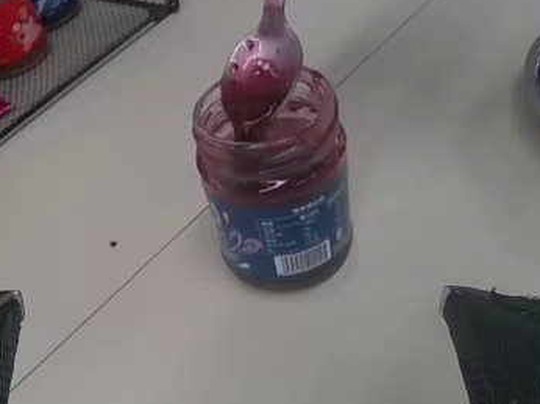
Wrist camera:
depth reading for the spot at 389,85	36 cm
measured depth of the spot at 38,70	44 cm
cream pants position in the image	Not in frame
